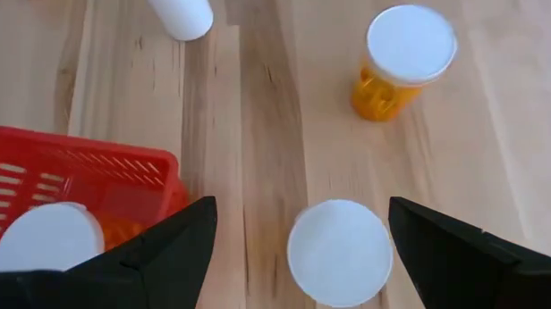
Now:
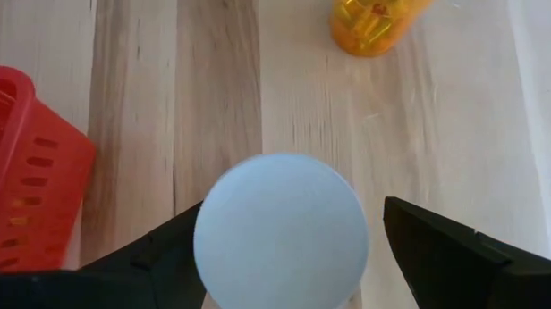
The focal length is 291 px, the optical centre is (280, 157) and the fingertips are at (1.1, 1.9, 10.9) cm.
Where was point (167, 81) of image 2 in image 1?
[235, 144]
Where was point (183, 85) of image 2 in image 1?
[247, 147]
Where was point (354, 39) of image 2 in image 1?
[370, 111]
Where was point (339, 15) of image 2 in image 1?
[358, 94]
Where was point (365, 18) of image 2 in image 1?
[378, 99]
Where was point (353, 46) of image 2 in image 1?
[370, 116]
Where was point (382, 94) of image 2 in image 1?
[393, 148]
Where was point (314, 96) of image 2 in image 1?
[343, 153]
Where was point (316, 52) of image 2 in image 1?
[343, 122]
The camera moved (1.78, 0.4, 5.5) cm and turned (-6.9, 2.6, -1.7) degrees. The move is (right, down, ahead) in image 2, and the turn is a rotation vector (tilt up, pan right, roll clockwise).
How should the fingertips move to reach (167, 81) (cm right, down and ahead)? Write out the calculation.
In image 1: (235, 144)
Lens distortion: small
Without the rotation = (235, 144) rotated by (6.9, -2.6, 1.7) degrees = (222, 107)
Disparity in x = 222 - 167 = 55 px
Pixels from centre = 222 - 280 = -58 px
Depth = (focal length * move right - pixels from centre * move ahead) / disparity = (291 * 1.78 - (-58) * 5.5) / 55 = (517.98 - (-319)) / 55 = 836.98 / 55 = 15.2 cm
Right of the camera = (x - centre x) * depth / focal length = (167 - 280) * 15.2 / 291 = -5.9 cm
Down from the camera = (y - centre y) * depth / focal length = (81 - 157) * 15.2 / 291 = -4.0 cm
Offset = (right, down, depth) - fingertips = (-5.9, -4.0, 15.2) - (1.1, 1.9, 10.9) = (-7.0, -5.9, 4.3) cm
If I closed now, would that point be between the fingertips? no
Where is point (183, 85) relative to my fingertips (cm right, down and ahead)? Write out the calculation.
In image 1: (247, 147)
Lens distortion: small
Without the rotation = (247, 147) rotated by (6.9, -2.6, 1.7) degrees = (234, 110)
Disparity in x = 234 - 183 = 51 px
Pixels from centre = 234 - 280 = -46 px
Depth = (focal length * move right - pixels from centre * move ahead) / disparity = (291 * 1.78 - (-46) * 5.5) / 51 = (517.98 - (-253)) / 51 = 770.98 / 51 = 15.1 cm
Right of the camera = (x - centre x) * depth / focal length = (183 - 280) * 15.1 / 291 = -5.0 cm
Down from the camera = (y - centre y) * depth / focal length = (85 - 157) * 15.1 / 291 = -3.7 cm
Offset = (right, down, depth) - fingertips = (-5.0, -3.7, 15.1) - (1.1, 1.9, 10.9) = (-6.1, -5.6, 4.2) cm
If I closed now, would that point be between the fingertips? no
